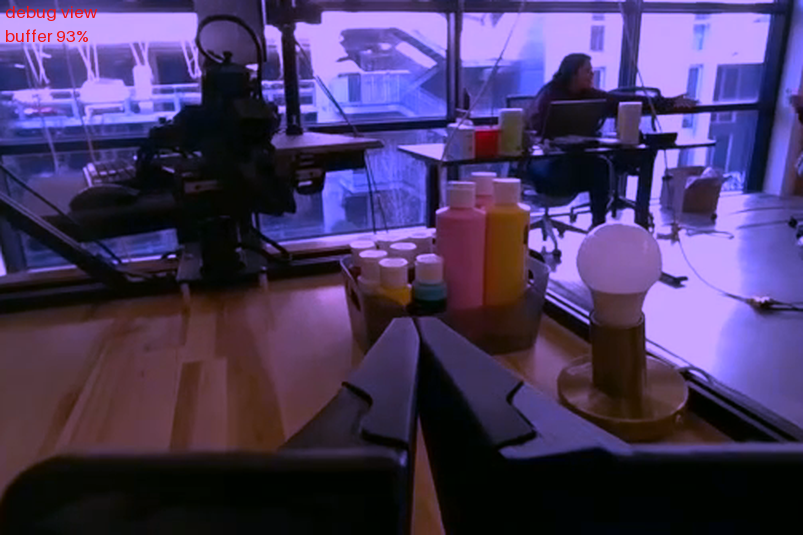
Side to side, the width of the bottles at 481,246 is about 47 millimeters.
